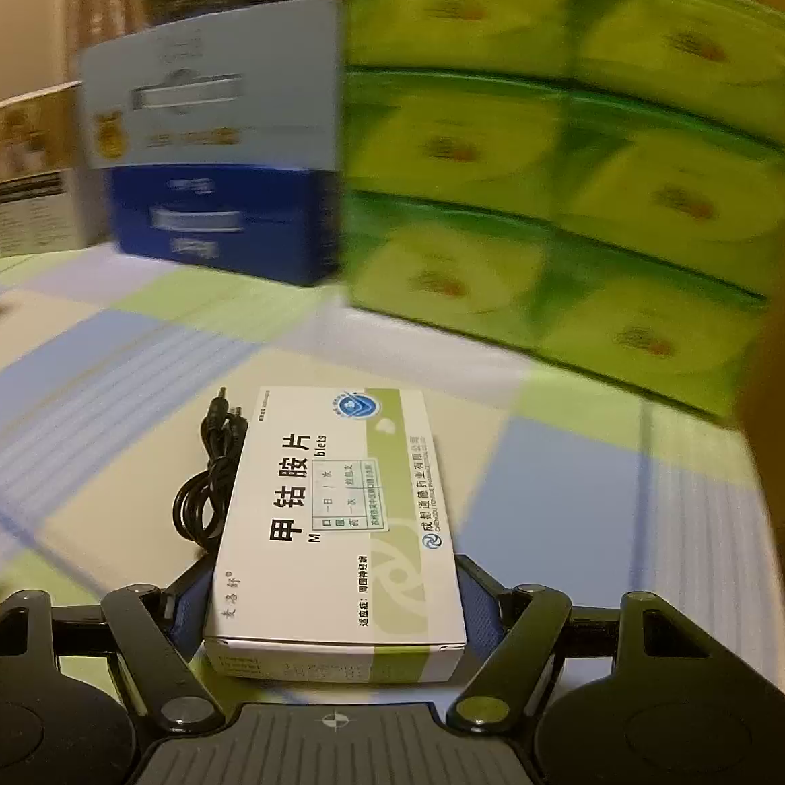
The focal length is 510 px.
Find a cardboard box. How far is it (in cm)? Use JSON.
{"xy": [334, 575], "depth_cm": 12.7}
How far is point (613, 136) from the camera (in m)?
0.193
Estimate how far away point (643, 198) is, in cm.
20.1
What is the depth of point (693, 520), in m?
0.185
